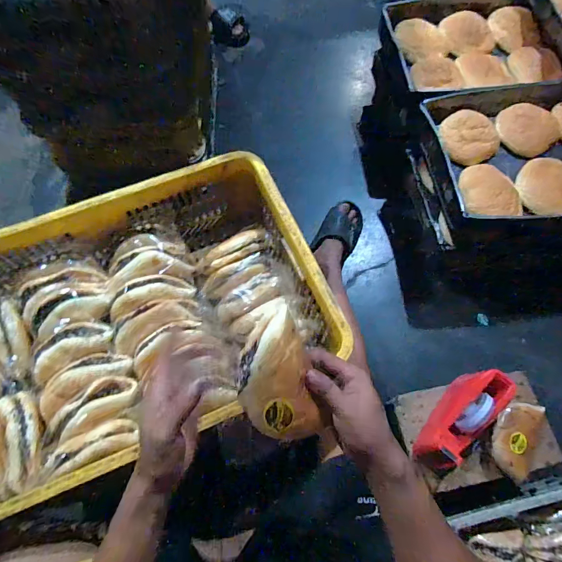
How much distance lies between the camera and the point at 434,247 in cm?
98.6

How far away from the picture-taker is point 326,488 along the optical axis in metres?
0.474

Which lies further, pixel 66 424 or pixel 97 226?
pixel 97 226

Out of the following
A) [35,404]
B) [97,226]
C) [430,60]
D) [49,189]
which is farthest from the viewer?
[49,189]

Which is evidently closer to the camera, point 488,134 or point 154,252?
point 154,252

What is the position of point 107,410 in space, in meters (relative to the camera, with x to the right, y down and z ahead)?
(-0.261, 0.197, 0.534)

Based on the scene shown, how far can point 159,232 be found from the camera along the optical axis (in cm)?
69.9

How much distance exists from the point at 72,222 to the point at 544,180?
1.000 meters

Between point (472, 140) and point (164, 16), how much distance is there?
29.66 inches

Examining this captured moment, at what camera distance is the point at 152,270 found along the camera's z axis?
649 mm

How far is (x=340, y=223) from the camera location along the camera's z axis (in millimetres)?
995

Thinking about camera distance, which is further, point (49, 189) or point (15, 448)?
point (49, 189)

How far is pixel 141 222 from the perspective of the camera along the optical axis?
0.681 metres

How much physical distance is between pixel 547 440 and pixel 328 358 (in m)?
0.562

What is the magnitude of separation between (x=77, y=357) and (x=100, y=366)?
0.124ft

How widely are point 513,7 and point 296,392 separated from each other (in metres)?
1.317

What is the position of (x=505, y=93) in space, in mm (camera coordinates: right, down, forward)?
(616, -507, 1032)

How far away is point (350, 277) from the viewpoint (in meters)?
1.006

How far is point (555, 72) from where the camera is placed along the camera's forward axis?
0.999 metres

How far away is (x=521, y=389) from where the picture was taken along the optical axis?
0.736 meters

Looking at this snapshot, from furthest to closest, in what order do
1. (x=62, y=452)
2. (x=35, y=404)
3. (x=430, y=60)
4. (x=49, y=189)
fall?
(x=49, y=189)
(x=430, y=60)
(x=35, y=404)
(x=62, y=452)

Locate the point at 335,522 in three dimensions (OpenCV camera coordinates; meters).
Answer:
(0.070, 0.315, 0.449)

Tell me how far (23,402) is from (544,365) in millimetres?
1135
